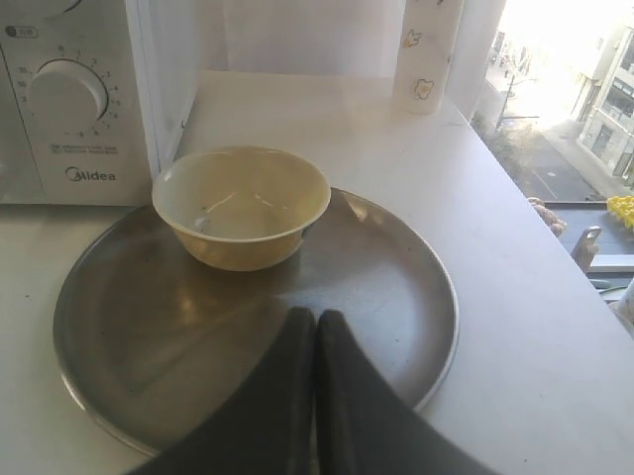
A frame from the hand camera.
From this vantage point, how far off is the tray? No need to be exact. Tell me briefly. Roughly 317 millimetres from the viewpoint.
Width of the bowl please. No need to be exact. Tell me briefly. 122 millimetres
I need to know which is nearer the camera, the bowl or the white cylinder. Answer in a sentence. The bowl is nearer.
